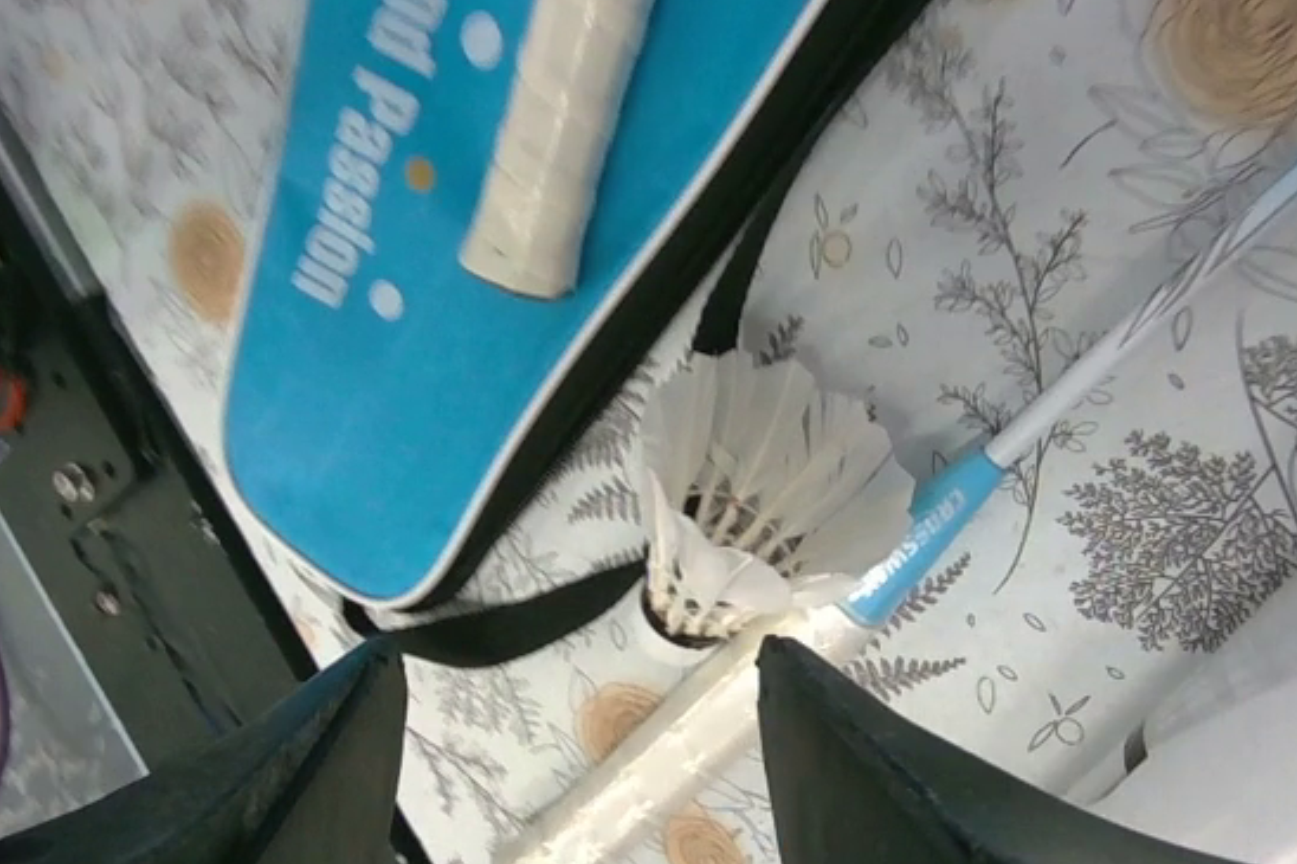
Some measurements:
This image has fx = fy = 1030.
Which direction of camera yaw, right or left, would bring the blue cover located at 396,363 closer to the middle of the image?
left

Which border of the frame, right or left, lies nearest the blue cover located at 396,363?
left

